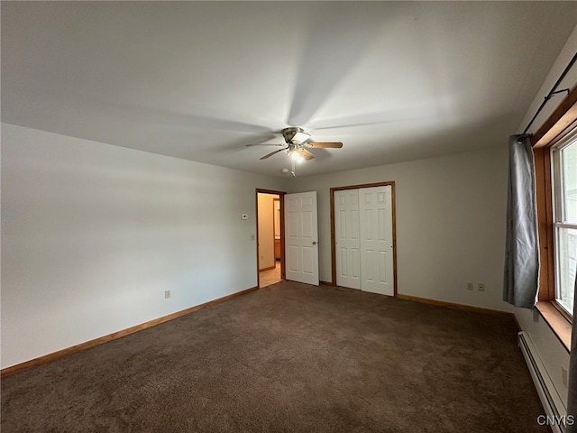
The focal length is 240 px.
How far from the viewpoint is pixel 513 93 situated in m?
1.85

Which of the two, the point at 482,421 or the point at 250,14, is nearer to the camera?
the point at 250,14

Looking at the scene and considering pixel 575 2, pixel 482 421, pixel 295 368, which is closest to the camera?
pixel 575 2

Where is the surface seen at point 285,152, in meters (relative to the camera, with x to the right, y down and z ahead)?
(-0.04, -0.89, 3.37)

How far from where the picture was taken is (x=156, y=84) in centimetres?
165

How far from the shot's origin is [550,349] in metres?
1.78

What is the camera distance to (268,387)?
6.60 feet

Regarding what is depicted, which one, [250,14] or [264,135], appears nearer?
[250,14]

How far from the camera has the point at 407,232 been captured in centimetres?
411

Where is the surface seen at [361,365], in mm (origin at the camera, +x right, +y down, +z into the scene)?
(692, 1423, 2283)

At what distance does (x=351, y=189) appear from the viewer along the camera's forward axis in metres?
4.76

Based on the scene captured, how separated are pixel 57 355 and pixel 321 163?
414 centimetres

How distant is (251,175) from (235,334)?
292 cm

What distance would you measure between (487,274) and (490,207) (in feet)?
3.17

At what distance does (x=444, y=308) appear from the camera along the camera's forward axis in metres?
3.62

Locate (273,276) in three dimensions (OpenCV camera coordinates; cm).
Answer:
(-37, 151, 604)

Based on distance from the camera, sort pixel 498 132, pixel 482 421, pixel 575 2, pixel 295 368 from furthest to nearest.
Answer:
pixel 498 132 → pixel 295 368 → pixel 482 421 → pixel 575 2

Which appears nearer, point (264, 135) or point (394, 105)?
point (394, 105)

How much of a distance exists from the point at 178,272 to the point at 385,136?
3.42m

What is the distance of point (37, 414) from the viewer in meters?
1.80

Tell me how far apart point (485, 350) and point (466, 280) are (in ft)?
4.50

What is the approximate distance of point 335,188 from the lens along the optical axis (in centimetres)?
492

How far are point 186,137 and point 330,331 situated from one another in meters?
2.89
